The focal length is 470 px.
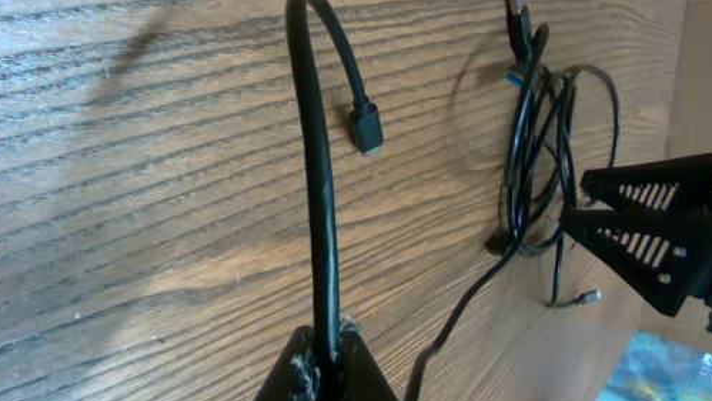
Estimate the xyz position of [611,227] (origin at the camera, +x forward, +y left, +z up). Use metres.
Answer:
(0.289, -0.155, -0.016)

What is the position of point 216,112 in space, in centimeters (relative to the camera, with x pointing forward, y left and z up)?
(15.1, 4.6, 2.9)

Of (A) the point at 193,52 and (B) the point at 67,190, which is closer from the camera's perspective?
(B) the point at 67,190

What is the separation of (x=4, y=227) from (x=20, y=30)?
4.9 cm

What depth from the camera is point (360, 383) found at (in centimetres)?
7.1

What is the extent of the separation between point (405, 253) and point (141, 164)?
0.504 ft

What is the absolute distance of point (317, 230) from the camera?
3.65 inches

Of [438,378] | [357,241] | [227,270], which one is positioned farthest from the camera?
[438,378]

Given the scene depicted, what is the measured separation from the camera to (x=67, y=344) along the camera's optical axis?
0.419 feet

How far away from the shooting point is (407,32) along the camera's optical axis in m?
0.222

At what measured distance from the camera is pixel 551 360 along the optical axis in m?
0.501

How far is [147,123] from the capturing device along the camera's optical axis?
13.5 centimetres

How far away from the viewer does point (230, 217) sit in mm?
163

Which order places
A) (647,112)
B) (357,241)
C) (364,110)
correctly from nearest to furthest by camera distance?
1. (364,110)
2. (357,241)
3. (647,112)

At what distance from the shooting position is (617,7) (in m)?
0.474

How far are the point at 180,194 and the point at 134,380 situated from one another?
2.40 inches

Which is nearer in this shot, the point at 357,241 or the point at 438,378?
the point at 357,241

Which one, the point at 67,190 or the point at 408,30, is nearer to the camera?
the point at 67,190

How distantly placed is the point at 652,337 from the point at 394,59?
94.8 cm

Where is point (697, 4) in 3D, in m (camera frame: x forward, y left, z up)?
(0.759, -0.550, 0.316)

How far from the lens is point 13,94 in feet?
0.354

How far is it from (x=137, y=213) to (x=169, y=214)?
0.034 feet

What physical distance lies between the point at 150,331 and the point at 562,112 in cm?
34.9
